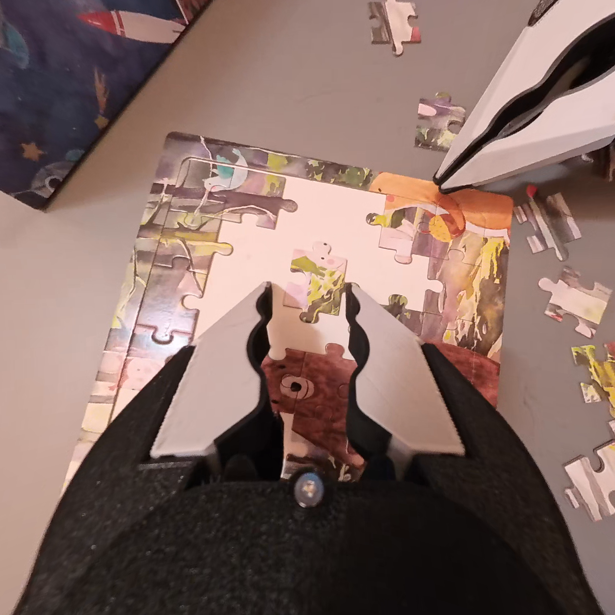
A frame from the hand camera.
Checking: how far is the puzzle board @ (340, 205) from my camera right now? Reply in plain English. 6.6 inches.
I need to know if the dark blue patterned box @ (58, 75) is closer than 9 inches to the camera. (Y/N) Y.
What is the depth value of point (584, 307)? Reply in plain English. I'd say 6.3 inches.
